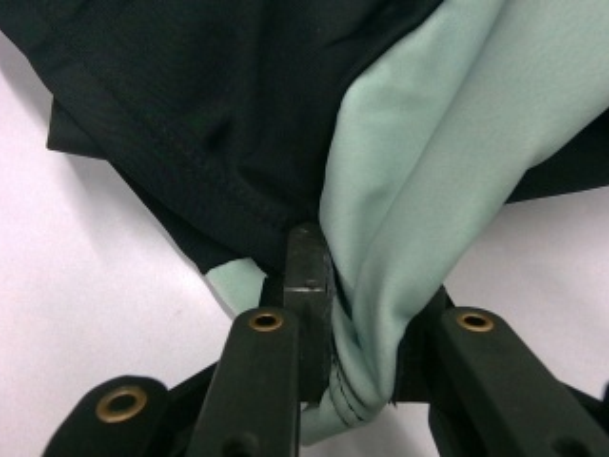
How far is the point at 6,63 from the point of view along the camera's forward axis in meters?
0.139

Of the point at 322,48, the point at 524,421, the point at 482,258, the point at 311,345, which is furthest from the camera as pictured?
the point at 482,258

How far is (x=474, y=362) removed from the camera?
0.199ft

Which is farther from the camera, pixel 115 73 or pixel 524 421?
pixel 115 73

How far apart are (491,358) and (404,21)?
7.4 centimetres

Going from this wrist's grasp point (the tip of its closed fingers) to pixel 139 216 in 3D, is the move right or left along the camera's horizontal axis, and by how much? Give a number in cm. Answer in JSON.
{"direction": "left", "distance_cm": 5.1}

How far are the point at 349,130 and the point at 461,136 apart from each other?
0.027 meters

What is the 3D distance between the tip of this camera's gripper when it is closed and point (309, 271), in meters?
0.031

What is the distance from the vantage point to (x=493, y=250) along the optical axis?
12.2 centimetres

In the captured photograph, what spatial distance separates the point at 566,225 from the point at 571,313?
0.091 ft

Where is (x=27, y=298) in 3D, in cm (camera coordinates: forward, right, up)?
(11.0, -7.4, -1.8)

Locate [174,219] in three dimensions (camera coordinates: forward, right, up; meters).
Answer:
(0.100, -0.031, 0.002)

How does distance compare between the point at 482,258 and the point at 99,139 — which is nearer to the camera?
the point at 99,139

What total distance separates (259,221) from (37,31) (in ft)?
0.244

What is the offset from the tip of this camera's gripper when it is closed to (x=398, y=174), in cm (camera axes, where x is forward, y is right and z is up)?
(-2.6, 0.9, 1.8)

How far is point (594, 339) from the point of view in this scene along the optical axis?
11.1 centimetres

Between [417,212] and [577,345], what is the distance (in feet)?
0.245

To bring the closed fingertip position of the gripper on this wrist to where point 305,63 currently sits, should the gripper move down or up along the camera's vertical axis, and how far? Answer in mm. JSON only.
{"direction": "up", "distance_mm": 47}

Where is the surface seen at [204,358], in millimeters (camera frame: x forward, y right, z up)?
(107, -26, -34)

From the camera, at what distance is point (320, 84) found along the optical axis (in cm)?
9.7

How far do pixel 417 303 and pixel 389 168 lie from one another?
29mm

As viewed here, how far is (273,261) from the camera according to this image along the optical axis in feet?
0.313

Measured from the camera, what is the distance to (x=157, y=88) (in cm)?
10.4

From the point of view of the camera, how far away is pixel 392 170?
0.086 m

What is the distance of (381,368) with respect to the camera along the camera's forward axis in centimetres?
7.6

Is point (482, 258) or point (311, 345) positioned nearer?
point (311, 345)

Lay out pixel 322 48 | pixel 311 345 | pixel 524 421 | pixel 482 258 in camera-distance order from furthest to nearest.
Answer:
1. pixel 482 258
2. pixel 322 48
3. pixel 311 345
4. pixel 524 421
